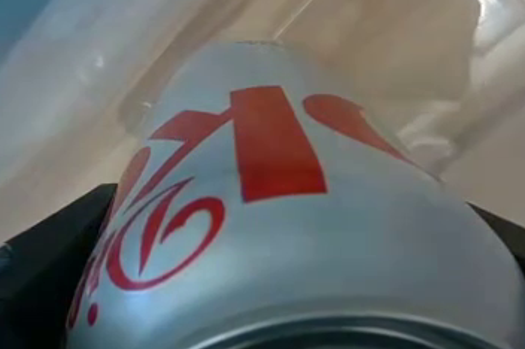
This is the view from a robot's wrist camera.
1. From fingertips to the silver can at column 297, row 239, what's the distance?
It's 5.2 centimetres.
